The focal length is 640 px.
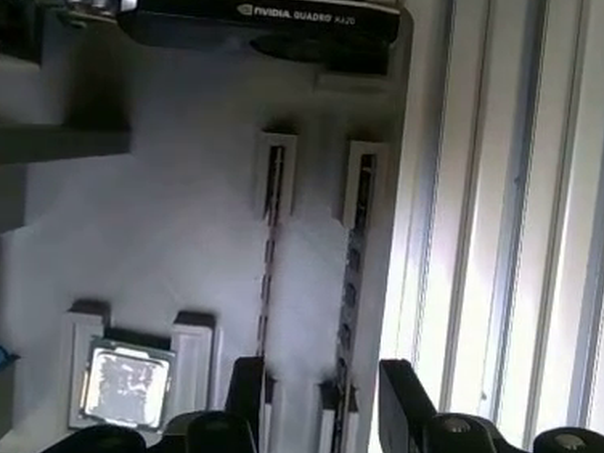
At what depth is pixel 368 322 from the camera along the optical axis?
0.28 m

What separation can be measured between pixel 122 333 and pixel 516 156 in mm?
188

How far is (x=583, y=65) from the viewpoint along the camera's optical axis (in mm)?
270

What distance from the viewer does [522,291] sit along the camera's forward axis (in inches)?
11.22

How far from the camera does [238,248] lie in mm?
274

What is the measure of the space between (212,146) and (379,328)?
0.352ft

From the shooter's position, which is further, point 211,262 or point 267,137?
point 211,262

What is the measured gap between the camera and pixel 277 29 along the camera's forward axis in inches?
7.65

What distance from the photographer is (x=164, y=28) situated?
21.2 cm

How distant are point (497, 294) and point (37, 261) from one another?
202 mm

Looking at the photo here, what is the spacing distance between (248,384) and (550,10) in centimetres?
21.5

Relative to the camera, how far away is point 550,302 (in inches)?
11.27

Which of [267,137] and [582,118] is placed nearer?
[267,137]

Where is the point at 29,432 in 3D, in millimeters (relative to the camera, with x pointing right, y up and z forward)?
(-122, -92, 286)

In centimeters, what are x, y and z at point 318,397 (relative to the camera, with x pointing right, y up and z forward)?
(0.7, -7.5, 28.5)

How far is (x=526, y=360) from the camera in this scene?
290mm

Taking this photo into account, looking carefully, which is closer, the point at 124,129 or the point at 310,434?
the point at 124,129

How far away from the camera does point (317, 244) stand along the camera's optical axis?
10.80 inches

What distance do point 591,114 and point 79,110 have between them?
0.720 ft

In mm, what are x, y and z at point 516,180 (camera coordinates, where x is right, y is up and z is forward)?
(93, 20, 277)

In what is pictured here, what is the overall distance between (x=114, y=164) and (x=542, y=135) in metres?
0.18
